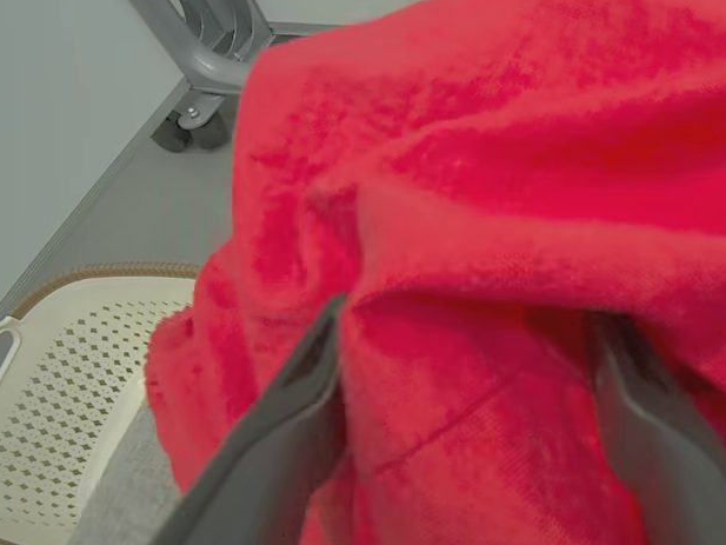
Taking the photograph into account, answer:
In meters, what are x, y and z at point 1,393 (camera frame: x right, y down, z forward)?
(-0.319, 0.109, 0.562)

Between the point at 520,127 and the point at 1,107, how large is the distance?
695 millimetres

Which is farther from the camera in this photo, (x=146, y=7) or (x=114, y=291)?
(x=146, y=7)

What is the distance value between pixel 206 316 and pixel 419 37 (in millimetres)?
89

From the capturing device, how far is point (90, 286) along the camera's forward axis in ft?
1.886

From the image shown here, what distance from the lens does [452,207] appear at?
10.0 cm

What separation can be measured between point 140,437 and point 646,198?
0.188m

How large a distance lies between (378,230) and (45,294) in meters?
0.561

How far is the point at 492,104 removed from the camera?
0.368 feet

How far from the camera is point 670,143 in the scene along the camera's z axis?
9.8 centimetres

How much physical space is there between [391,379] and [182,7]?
834 millimetres

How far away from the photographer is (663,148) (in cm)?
9.9

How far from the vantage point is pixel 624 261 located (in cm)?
7.7

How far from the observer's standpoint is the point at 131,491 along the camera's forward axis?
0.204 meters

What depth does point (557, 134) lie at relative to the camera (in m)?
0.101

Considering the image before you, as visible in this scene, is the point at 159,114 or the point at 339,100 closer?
the point at 339,100

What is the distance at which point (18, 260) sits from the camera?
70.8 cm

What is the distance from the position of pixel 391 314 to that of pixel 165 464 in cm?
14.3

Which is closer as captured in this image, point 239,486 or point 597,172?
point 239,486

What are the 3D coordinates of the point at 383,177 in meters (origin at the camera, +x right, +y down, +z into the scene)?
(0.004, -0.018, 0.110)

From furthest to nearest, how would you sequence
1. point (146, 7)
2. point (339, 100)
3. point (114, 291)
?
point (146, 7), point (114, 291), point (339, 100)

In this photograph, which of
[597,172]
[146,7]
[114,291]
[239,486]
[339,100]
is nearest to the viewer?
[239,486]

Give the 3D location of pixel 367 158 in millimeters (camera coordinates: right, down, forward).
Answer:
(1, -23, 116)
